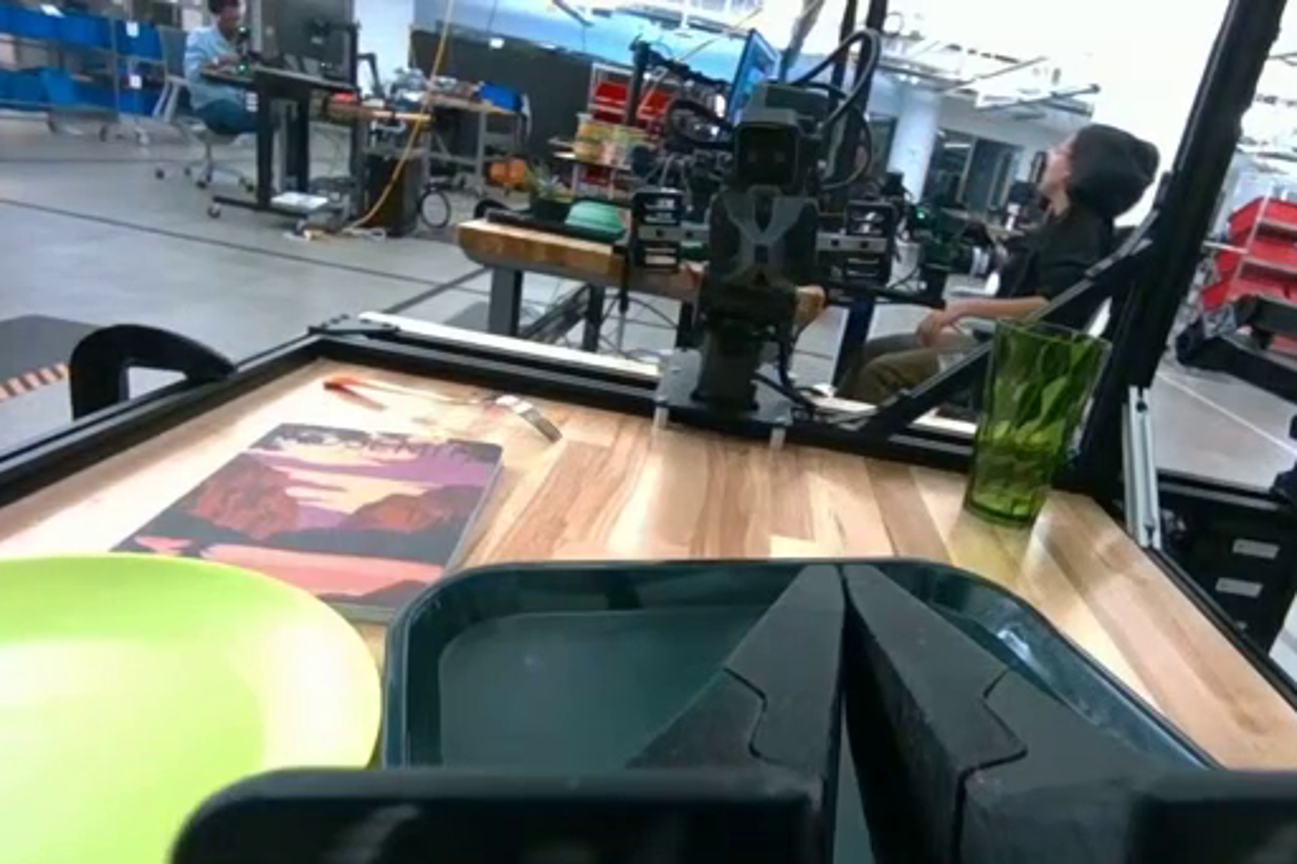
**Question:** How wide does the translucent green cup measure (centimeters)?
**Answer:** ~7.3 centimeters.

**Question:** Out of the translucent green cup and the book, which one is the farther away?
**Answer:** The translucent green cup.

